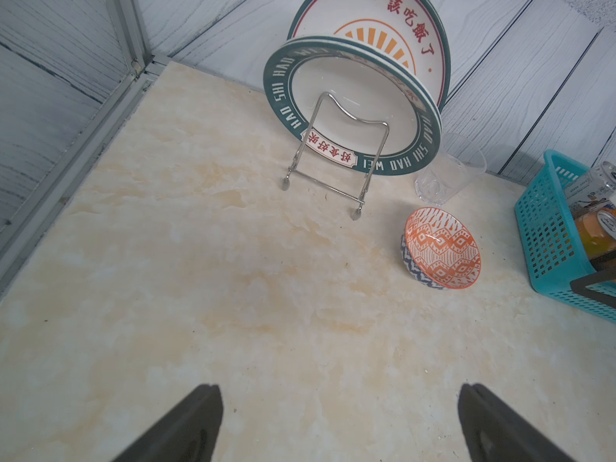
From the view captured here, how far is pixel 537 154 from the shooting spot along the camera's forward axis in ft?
1.688

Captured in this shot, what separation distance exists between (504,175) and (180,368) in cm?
70.1

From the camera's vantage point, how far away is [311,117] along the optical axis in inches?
12.88

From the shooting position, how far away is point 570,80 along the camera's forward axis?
408mm

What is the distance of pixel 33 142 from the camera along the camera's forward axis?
0.334 metres

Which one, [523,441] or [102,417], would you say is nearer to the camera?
[523,441]

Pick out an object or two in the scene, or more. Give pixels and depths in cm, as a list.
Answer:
- back plate (378, 20): 28.0 cm
- silver-white can (588, 188): 35.9 cm

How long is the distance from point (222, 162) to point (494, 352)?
44.5 centimetres

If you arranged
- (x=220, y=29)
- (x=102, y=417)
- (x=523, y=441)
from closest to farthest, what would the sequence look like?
(x=523, y=441) < (x=102, y=417) < (x=220, y=29)

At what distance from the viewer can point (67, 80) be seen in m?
0.367

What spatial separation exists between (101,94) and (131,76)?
5.4 centimetres

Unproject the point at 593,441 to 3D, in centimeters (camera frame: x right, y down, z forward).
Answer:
(37.6, 25.9, 29.3)

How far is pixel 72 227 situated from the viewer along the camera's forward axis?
0.955ft

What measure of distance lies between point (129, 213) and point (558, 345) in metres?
0.611

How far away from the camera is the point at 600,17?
1.134 ft

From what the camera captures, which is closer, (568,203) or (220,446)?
(220,446)

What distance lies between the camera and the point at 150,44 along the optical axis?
0.472m

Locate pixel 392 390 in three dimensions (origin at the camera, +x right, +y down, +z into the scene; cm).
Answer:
(9.6, 16.8, 27.5)
